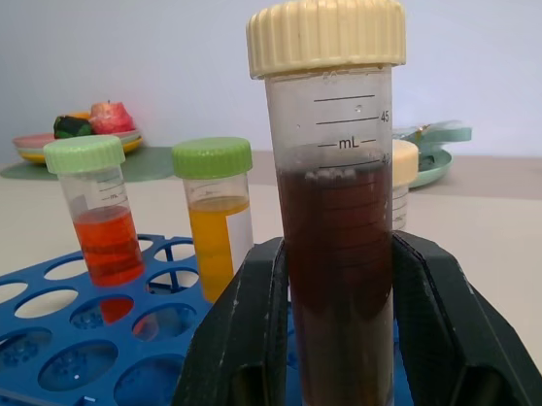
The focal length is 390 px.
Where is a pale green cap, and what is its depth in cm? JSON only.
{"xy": [205, 157], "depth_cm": 16.2}
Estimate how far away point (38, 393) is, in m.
0.143
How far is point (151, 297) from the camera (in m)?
0.199
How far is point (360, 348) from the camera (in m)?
0.093
